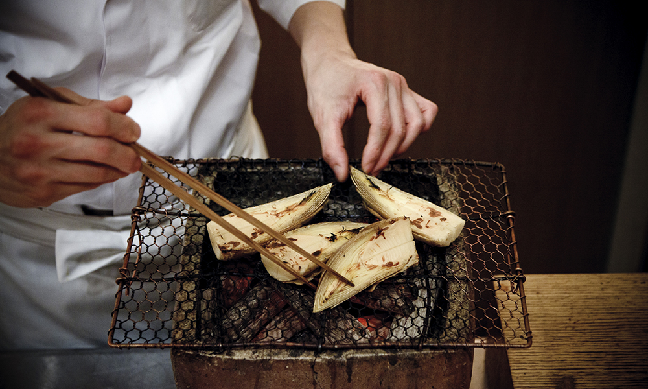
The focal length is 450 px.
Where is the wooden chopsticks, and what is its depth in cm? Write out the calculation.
Pixel: (190, 181)
Edge pixels: (9, 72), (351, 285)
Size in the image = sqrt((351 - 9)^2 + (285 - 72)^2) = 403 px
Actual size: about 28.2 cm
Depth = focal length * actual size / size in the image = 450 * 28.2 / 403 = 31.5 cm
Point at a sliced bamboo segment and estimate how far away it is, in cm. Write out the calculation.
Pixel: (270, 217)
Edge pixels: (213, 247), (330, 192)
Size in the image = sqrt((330 - 213)^2 + (247 - 192)^2) = 129 px
Actual size: about 12.7 cm
Depth = focal length * actual size / size in the image = 450 * 12.7 / 129 = 44.3 cm
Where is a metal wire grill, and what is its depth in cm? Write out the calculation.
Pixel: (284, 311)
Edge pixels: (122, 272), (517, 262)
Size in the image = sqrt((517 - 122)^2 + (272 - 262)^2) = 395 px
Actual size: about 36.9 cm
Depth = focal length * actual size / size in the image = 450 * 36.9 / 395 = 42.0 cm
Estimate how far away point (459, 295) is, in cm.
39.3
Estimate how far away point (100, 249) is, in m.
0.50
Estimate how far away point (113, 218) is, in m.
0.50
